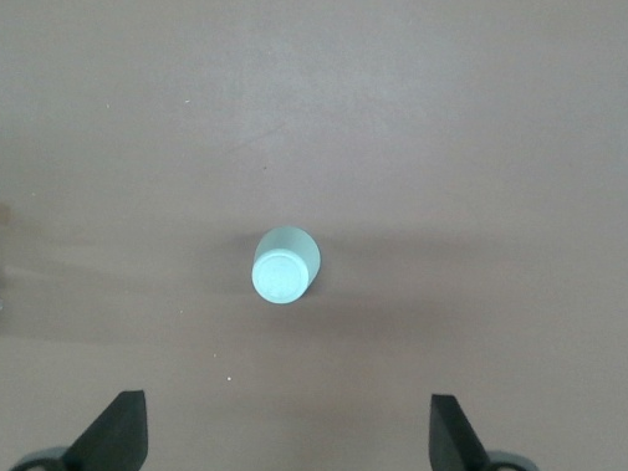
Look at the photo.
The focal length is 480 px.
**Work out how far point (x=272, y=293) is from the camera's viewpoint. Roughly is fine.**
48 cm

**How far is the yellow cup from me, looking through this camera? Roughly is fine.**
I don't see any yellow cup in this image.

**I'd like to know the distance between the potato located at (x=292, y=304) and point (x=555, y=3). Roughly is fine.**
I don't see the potato anywhere in the frame.

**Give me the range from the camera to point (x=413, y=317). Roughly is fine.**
56 cm

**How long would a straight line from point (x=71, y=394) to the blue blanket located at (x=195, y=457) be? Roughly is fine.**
I don't see any blue blanket in this image.

